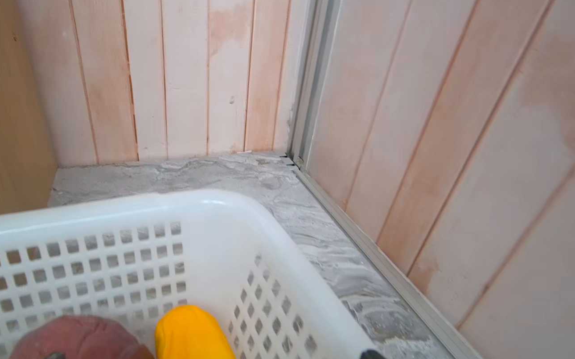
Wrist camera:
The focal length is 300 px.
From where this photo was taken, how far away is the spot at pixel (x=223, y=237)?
About 18.7 cm.

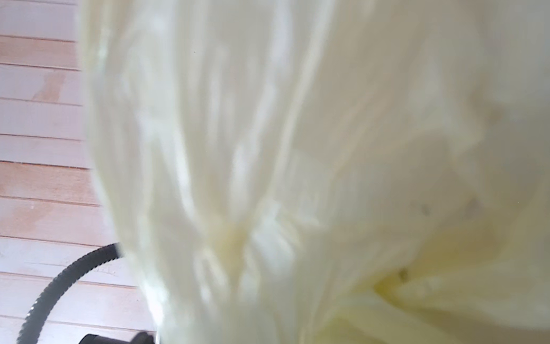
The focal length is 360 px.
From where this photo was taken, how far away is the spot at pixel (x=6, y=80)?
About 70.8 cm.

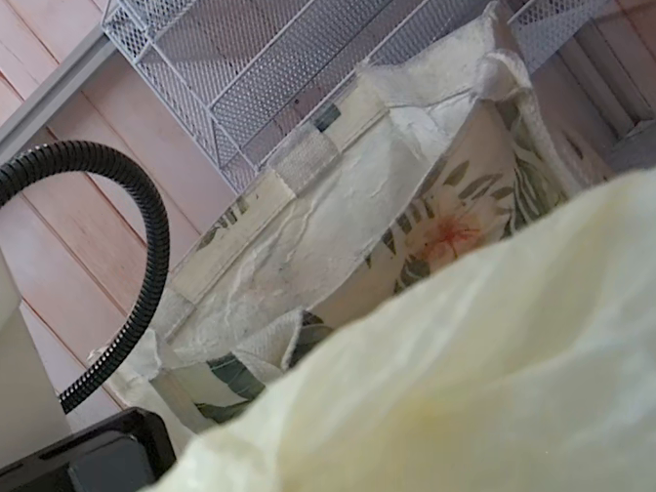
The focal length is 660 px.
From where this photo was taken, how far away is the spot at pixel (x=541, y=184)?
About 36.0 cm.

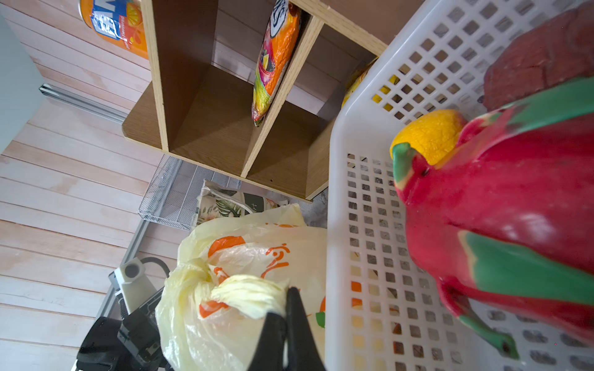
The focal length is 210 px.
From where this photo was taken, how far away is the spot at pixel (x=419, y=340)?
About 14.4 cm.

